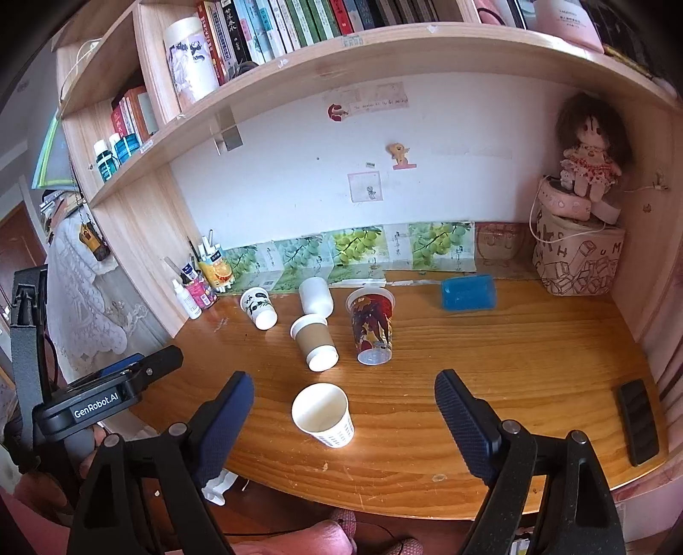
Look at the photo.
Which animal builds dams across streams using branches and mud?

A beaver

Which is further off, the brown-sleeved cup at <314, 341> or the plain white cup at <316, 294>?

the plain white cup

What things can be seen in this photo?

There are several cups on a wooden desk, a doll, a patterned box, a row of books on a shelf, some bottles and a gripper.

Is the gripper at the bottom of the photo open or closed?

Wide open

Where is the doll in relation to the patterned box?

The doll is sitting above the patterned box, on top of some things resting on it.

